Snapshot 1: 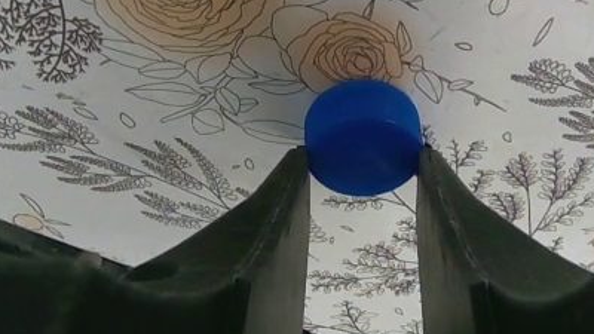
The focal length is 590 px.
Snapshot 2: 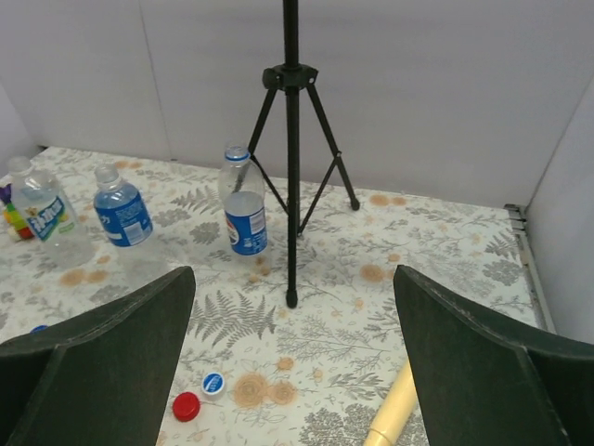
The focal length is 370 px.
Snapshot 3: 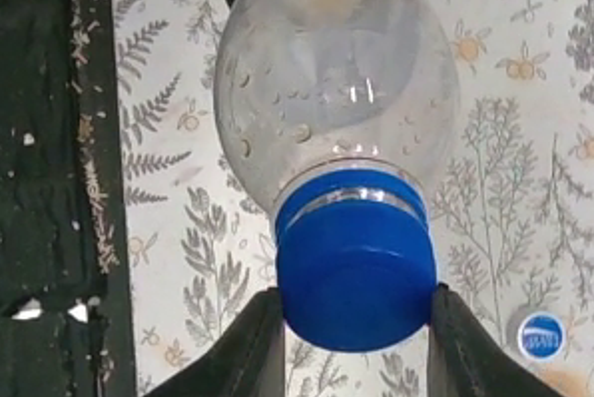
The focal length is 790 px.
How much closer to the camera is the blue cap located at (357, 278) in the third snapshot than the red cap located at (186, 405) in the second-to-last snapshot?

29.3 cm

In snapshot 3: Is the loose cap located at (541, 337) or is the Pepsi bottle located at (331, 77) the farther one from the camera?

the loose cap

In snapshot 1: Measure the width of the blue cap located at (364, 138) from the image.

2.9 cm

